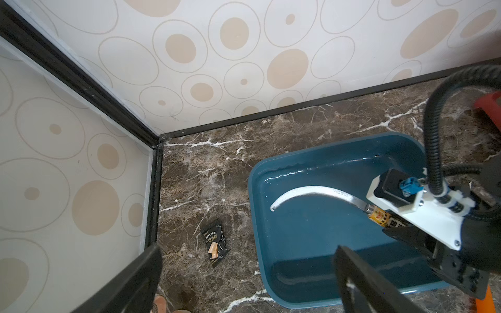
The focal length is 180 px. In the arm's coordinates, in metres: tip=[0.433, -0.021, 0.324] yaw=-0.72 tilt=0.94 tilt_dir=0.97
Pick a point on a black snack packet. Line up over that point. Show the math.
Black snack packet: at (213, 235)
Where the gripper would land: (272, 250)
Offset right in the picture ≈ -0.125 m
Offset up in the picture ≈ 0.029 m
Picture right, in the arm's axes = (cos(yaw), sin(yaw)) = (cos(-0.72), sin(-0.72)) = (0.752, -0.659)
Picture up, in the arm's axes = (-sin(yaw), cos(yaw)) = (0.659, 0.752)
Move = offset right × picture right + offset up × picture up = -0.125 × (0.752, -0.659) + 0.029 × (0.659, 0.752) = (-0.075, 0.104) m
New position = tip + move = (0.433, -0.021) + (-0.075, 0.104) = (0.358, 0.083) m
Distance to move = √((-0.075)² + 0.104²) = 0.128 m
Already lined up (within 0.02 m)? 0.128 ≥ 0.02, so no
